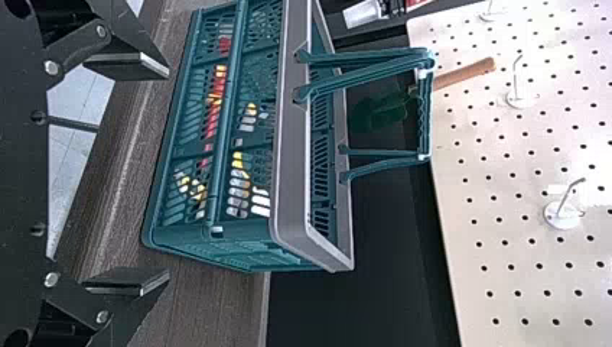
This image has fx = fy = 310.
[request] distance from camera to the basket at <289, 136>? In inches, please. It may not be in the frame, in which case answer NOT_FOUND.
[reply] 9.6 inches
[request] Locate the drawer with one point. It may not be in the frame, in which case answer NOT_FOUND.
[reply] NOT_FOUND
